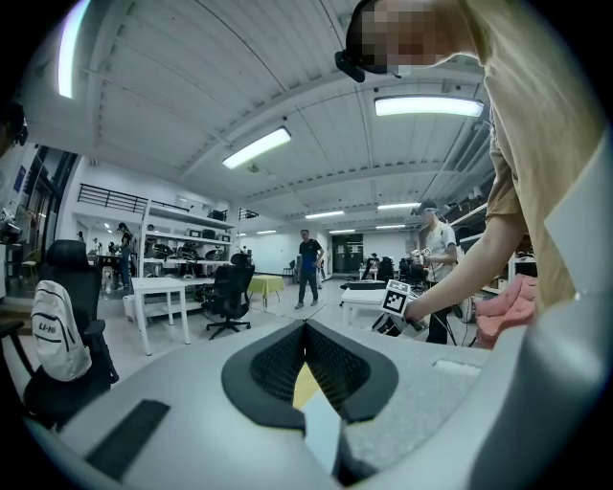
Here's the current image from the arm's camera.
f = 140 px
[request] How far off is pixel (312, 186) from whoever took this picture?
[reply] 322.4 cm
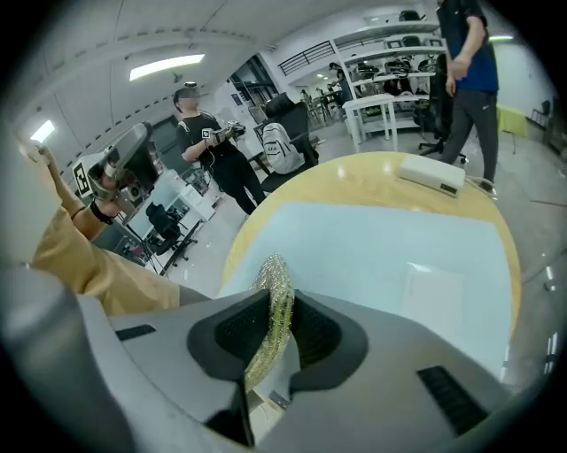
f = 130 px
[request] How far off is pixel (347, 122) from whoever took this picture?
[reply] 215.3 cm
